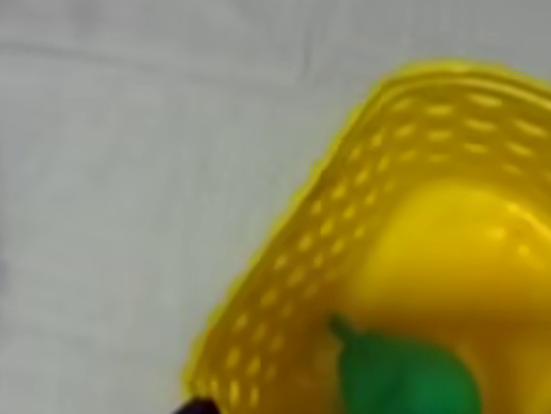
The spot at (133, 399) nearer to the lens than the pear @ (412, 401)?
No
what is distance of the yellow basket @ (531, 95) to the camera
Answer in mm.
Roughly 289 mm
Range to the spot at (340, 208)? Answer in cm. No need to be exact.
Roughly 33 cm
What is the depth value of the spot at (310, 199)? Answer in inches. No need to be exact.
Roughly 12 in
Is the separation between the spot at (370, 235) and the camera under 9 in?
No
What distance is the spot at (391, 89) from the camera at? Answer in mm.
Roughly 295 mm
